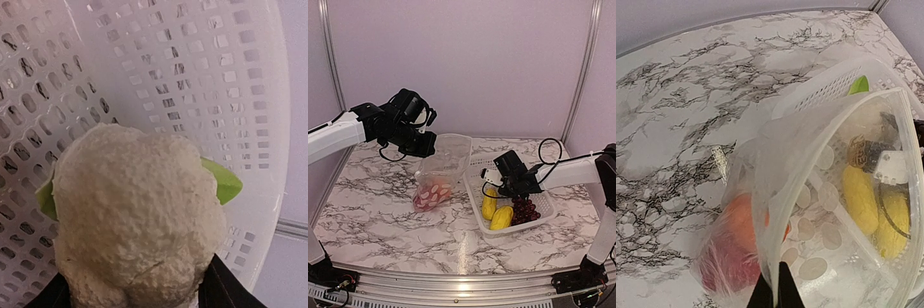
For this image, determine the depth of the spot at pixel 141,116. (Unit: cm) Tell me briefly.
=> 15.2 cm or so.
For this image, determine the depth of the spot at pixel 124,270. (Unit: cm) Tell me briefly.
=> 6.4 cm or so.
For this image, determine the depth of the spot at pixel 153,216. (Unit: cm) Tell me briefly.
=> 6.7 cm or so.
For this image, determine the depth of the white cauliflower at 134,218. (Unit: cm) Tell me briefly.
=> 6.6 cm or so.
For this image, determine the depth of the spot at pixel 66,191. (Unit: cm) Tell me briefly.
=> 7.3 cm or so.
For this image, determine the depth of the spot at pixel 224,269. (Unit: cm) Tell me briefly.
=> 7.7 cm or so.
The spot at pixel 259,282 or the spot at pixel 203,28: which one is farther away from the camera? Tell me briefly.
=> The spot at pixel 259,282, it's more distant.
